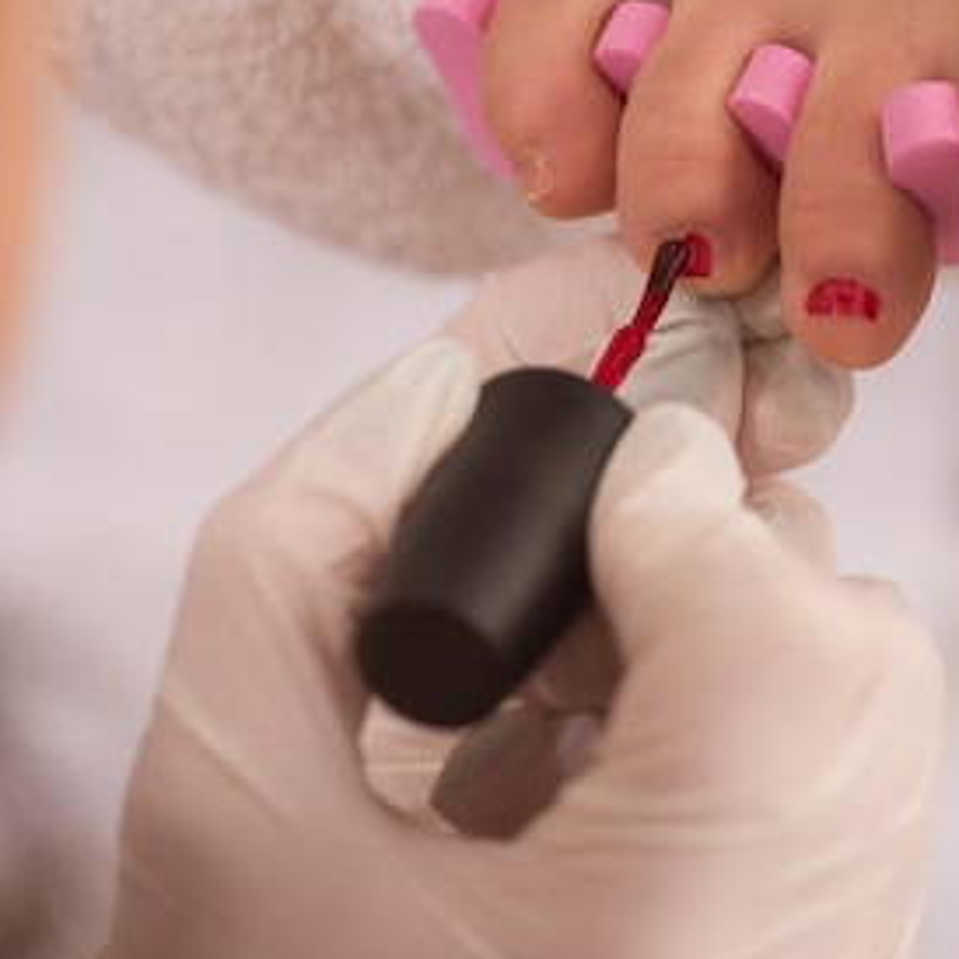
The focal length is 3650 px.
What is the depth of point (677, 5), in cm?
42.6
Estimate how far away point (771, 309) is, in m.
0.405
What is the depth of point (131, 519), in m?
0.513
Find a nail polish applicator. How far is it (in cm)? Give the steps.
Position in the image: (502, 530)
Edge pixels: (404, 715), (677, 239)
Size in pixels = √((677 − 404)² + (715 − 239)²) = 549 px
Real size ≈ 4.9 cm
Distance from the camera = focal length × real size ÷ size in pixels = 3650 × 4.9 ÷ 549 = 32.6 cm
